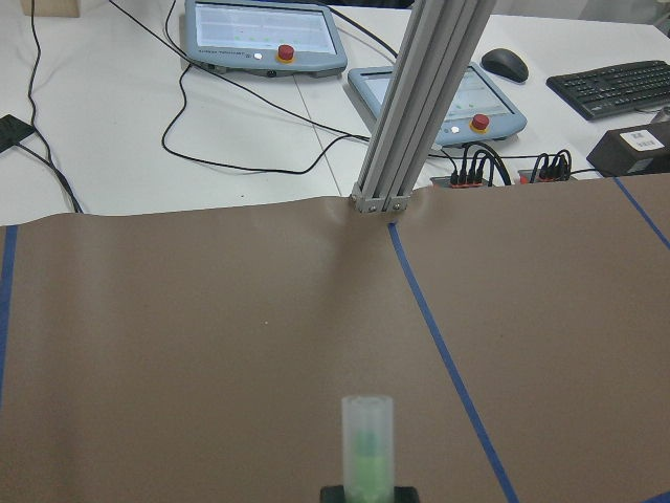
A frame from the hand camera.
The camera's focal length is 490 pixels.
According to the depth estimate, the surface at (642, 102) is one thousand ninety-five millimetres from the camera.
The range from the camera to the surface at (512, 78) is one thousand seventy-five millimetres.
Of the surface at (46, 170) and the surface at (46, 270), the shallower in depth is the surface at (46, 270).
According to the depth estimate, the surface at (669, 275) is six hundred thirty-four millimetres from the camera.
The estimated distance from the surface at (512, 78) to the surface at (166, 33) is seven hundred thirty millimetres.
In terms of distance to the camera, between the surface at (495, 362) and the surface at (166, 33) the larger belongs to the surface at (166, 33).
